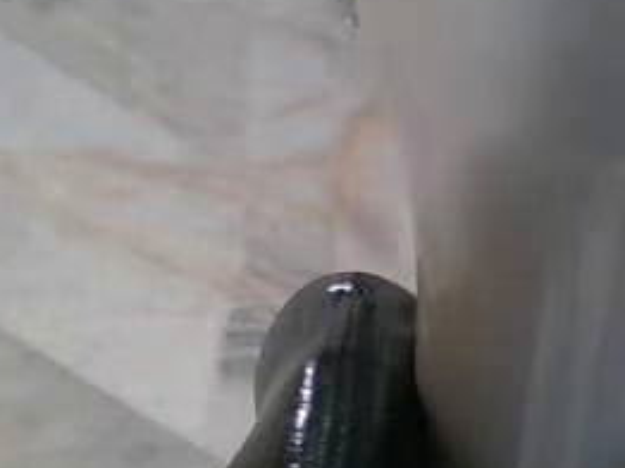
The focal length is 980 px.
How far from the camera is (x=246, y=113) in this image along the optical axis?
112.8 cm

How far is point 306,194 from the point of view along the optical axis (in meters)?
1.08

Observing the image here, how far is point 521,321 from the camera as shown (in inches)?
2.48

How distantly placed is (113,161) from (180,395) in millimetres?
270

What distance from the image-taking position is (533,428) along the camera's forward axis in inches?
2.65

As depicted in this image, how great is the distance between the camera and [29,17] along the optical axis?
112.1cm

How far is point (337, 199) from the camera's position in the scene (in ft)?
3.57

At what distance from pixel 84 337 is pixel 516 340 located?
874mm

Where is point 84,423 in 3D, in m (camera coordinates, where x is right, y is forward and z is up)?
(-0.192, 0.863, -0.163)

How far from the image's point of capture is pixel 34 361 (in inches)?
34.86

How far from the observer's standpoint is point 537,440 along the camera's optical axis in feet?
0.22

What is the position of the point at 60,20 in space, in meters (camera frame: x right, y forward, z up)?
(-0.273, 1.132, 0.236)

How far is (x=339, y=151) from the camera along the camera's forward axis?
1.13 meters

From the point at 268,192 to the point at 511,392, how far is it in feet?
3.29

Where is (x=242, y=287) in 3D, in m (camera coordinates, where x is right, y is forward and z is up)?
(-0.067, 0.979, -0.053)
